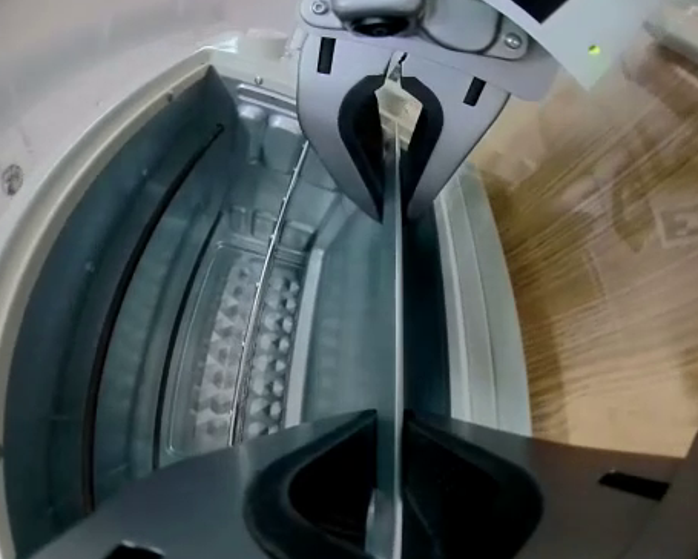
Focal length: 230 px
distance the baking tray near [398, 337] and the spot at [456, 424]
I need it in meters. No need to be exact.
0.05 meters
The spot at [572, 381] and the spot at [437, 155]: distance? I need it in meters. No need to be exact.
0.13 meters
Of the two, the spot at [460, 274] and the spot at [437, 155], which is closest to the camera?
the spot at [437, 155]
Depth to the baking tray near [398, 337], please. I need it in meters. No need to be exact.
0.10 meters
